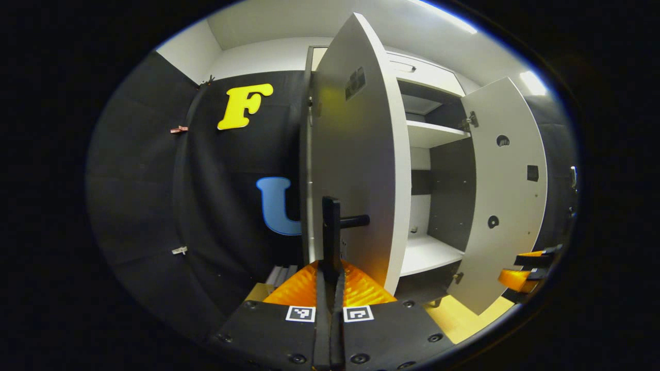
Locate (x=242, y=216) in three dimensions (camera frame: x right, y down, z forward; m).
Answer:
(-0.176, 0.066, 0.296)

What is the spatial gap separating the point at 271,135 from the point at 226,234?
9.99 inches

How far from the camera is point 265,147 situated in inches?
11.72

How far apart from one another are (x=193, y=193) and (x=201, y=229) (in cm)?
9.6

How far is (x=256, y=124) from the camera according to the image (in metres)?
0.291

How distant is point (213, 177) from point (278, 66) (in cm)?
32.7

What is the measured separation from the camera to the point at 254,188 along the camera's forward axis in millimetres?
298

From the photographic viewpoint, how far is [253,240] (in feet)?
0.987

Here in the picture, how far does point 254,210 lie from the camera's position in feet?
0.983

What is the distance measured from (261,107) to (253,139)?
0.083 m

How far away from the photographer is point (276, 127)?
0.298m

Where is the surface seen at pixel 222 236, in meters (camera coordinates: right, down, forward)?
(-0.233, 0.120, 0.292)

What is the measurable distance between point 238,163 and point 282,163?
3.60 inches

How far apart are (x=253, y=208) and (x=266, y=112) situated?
0.224 metres

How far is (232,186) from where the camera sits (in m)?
0.291

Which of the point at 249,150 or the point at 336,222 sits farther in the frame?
the point at 249,150

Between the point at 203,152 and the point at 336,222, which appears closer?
the point at 336,222

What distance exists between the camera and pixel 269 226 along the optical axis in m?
0.305

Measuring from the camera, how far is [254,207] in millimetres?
299

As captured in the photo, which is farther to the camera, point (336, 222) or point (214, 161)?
point (214, 161)

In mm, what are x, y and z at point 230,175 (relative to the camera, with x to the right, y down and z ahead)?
(-199, -28, 290)
